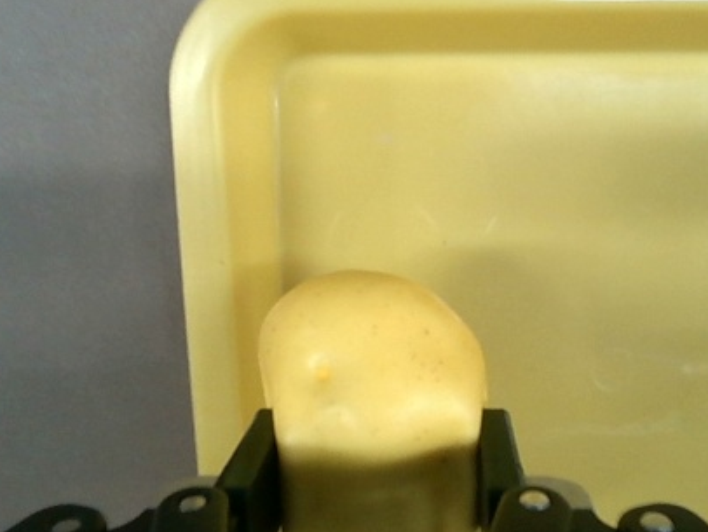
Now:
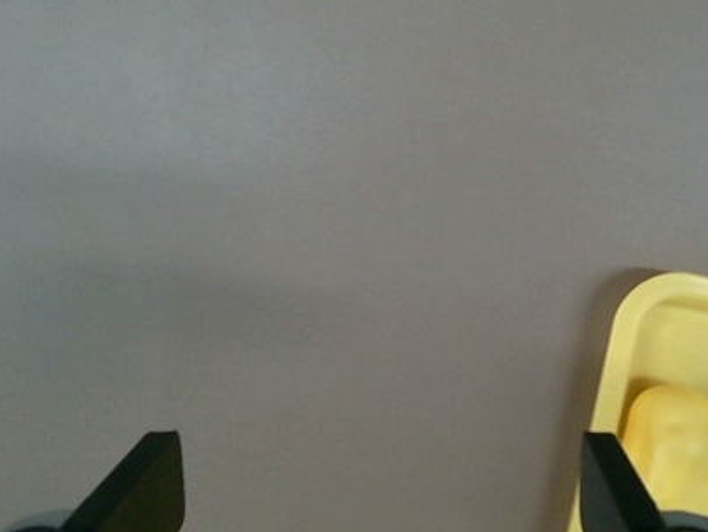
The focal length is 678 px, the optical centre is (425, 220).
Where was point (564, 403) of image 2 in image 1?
[138, 286]
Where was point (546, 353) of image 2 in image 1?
[82, 200]
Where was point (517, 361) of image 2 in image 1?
[34, 228]
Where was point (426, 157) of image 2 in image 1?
out of view
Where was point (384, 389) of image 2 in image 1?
out of view
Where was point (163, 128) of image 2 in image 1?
out of view
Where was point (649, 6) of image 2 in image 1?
out of view
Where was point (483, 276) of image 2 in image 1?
out of view
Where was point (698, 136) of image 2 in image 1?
out of view
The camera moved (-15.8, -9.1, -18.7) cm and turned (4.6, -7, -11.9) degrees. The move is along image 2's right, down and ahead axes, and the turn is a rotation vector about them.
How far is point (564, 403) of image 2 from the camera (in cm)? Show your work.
In image 1: (138, 286)
Lens distortion: small
Corrected for the turn = (138, 286) rotated by (-4.6, 7, 11.9) degrees = (217, 287)
Disparity in x = 217 − 564 = -347 px
Pixels from centre = 217 − 425 = -208 px
Depth = (focal length × move right − pixels from centre × move ahead) / disparity = (678 × (-15.8) − (-208) × (-18.7)) / (-347) = (-10712.4 − 3889.6) / (-347) = -14602 / (-347) = 42.1 cm
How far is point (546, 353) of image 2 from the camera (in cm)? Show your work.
In image 1: (82, 200)
Lens distortion: small
Corrected for the turn = (82, 200) rotated by (-4.6, 7, 11.9) degrees = (186, 195)
Disparity in x = 186 − 546 = -360 px
Pixels from centre = 186 − 425 = -239 px
Depth = (focal length × move right − pixels from centre × move ahead) / disparity = (678 × (-15.8) − (-239) × (-18.7)) / (-360) = (-10712.4 − 4469.3) / (-360) = -15181.7 / (-360) = 42.2 cm
